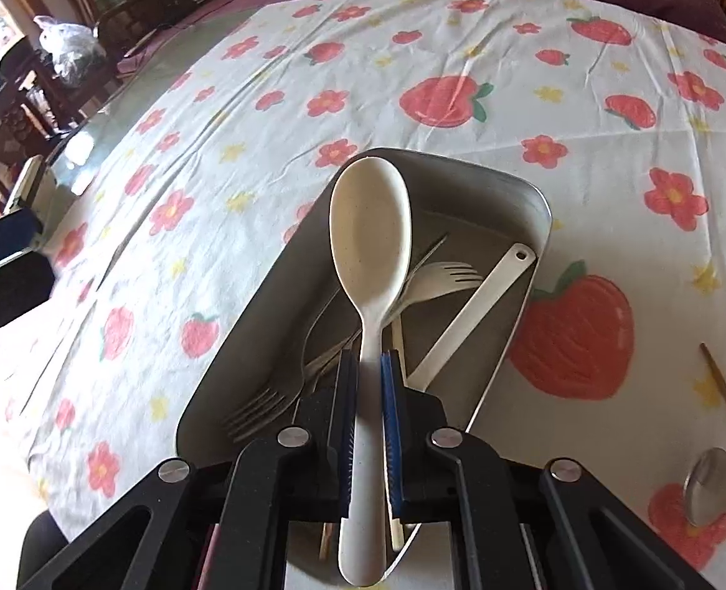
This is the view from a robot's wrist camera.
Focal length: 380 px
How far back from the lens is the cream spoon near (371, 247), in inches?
Somewhere near 5.7 in.

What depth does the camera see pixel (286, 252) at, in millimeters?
I'd estimate 196 mm.

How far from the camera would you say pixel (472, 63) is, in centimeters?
Roughly 31.4 cm.

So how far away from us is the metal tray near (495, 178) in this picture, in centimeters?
18.6 cm from the camera.

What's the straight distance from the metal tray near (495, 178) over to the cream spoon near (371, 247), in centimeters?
roughly 8.9 cm

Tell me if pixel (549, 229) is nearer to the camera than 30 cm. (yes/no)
Yes

